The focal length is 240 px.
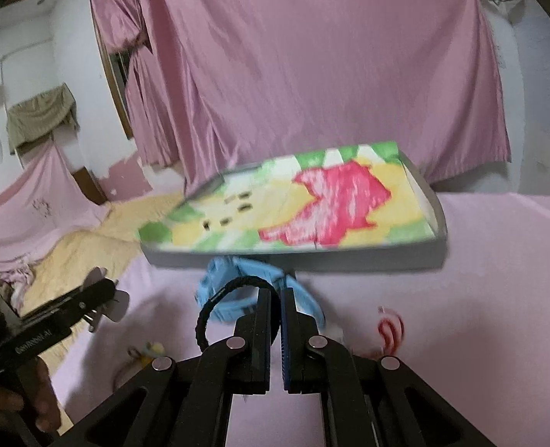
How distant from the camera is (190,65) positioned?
87.3 centimetres

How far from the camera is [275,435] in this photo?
4.00 inches

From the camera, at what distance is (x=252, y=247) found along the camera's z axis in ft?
0.86

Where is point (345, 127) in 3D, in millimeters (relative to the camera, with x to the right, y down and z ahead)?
(288, -397, 891)

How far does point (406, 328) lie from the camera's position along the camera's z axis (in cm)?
14.0

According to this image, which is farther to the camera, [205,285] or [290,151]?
[290,151]

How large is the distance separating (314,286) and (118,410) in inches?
7.10

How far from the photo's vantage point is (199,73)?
88.4cm

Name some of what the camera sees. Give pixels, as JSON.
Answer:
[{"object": "black band", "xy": [205, 317]}, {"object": "tabletop", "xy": [500, 283]}]

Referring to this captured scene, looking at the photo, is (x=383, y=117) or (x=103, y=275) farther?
(x=383, y=117)

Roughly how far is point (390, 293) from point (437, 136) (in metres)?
0.91

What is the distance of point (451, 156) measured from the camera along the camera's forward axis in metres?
0.77

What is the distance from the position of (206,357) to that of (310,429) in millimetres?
99

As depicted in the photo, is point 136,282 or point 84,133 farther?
point 84,133

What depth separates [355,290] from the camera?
0.18 meters

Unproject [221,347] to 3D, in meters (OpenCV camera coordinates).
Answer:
(-0.018, 0.041, 0.070)

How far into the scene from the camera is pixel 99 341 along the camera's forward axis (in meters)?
0.19

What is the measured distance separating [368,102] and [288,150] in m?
0.40
